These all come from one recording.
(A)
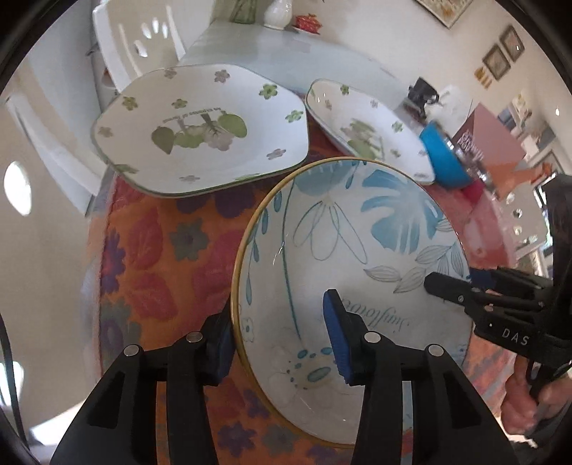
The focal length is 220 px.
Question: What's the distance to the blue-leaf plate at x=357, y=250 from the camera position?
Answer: 0.16m.

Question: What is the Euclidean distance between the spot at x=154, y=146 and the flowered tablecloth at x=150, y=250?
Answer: 0.09m.

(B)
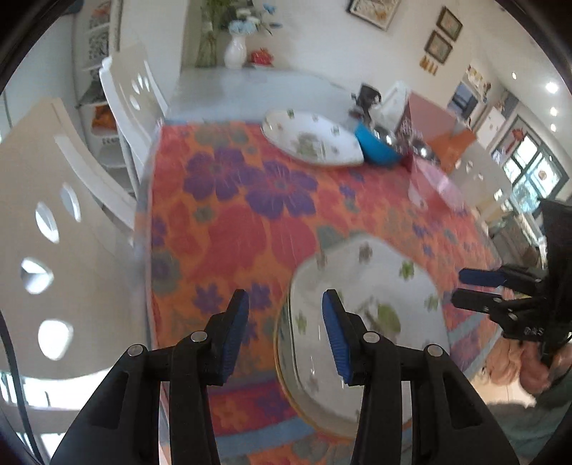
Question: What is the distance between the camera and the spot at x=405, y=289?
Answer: 0.22m.

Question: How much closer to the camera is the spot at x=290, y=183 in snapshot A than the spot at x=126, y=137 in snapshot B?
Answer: 0.19m.

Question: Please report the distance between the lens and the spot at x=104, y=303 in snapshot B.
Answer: 0.20m.

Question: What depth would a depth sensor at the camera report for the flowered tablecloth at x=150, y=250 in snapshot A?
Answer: 0.12m.

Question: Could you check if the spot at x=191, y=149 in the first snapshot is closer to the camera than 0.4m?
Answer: Yes.

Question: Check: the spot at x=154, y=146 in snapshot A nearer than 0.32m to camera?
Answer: Yes.

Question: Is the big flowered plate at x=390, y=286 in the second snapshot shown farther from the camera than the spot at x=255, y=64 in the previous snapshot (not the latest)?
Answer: No.

